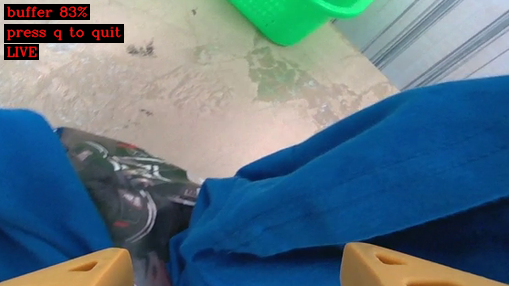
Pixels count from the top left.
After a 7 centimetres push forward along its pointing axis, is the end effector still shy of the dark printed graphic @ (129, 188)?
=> Yes
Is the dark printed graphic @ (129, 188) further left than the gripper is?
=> Yes
